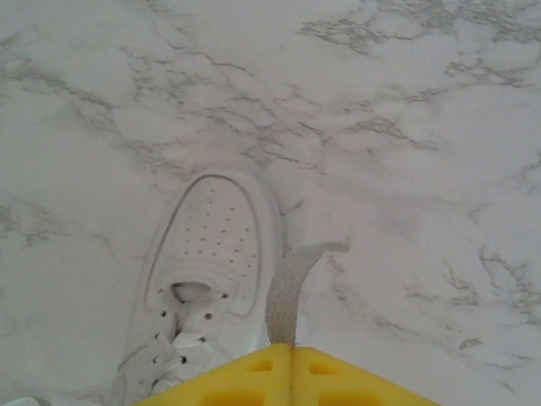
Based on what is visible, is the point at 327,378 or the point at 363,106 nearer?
the point at 327,378

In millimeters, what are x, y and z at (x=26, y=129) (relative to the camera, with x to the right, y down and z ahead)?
(-211, -64, 372)

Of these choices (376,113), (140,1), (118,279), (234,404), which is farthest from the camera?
(140,1)

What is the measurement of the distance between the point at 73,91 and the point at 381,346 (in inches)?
12.75

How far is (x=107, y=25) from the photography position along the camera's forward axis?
0.373 m

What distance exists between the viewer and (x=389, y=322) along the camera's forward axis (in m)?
0.283

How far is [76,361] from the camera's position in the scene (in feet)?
1.068

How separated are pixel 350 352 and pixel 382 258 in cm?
6.8

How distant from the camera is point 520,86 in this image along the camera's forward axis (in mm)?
291

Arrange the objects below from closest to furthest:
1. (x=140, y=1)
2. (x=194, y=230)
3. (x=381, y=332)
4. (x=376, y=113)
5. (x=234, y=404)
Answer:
(x=234, y=404)
(x=194, y=230)
(x=381, y=332)
(x=376, y=113)
(x=140, y=1)

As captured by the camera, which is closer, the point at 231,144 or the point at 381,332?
the point at 381,332

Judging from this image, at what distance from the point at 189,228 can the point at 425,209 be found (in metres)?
0.162

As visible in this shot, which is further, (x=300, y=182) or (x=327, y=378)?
(x=300, y=182)

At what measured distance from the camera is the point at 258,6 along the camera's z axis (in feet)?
1.133

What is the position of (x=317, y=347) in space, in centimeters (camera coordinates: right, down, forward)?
(3.3, 10.0, 29.0)

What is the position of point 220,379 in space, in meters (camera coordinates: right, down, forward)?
(-0.009, 0.031, 0.075)

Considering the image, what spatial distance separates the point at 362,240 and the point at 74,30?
310 mm

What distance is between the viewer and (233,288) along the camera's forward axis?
242mm

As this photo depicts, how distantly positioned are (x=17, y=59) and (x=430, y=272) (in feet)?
1.293

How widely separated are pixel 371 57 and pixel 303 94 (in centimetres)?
5.8

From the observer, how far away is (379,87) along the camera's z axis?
312 millimetres

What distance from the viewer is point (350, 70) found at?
12.57 inches

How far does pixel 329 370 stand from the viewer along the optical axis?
0.258ft
